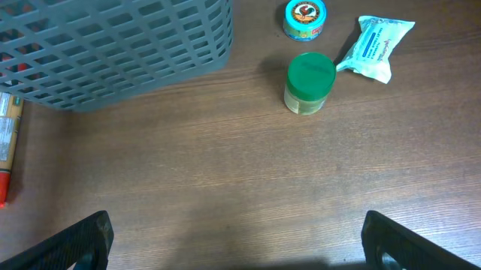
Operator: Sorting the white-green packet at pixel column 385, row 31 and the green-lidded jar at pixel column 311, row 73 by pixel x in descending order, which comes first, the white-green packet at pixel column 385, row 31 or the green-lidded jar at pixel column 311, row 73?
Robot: The white-green packet
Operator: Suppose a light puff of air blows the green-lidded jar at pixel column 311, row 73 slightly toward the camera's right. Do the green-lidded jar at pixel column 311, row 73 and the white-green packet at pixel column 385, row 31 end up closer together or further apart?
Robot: Closer together
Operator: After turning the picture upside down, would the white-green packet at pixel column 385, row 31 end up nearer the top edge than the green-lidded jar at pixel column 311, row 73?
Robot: No
